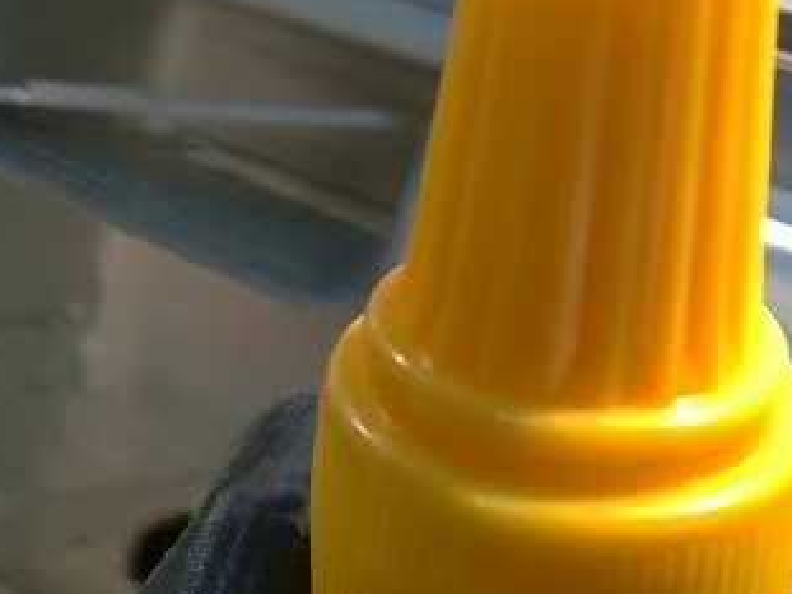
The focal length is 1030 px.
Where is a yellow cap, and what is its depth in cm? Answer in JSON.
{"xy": [566, 460], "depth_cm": 5.5}
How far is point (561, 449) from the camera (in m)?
0.055
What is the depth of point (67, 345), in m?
0.724
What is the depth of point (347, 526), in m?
0.061
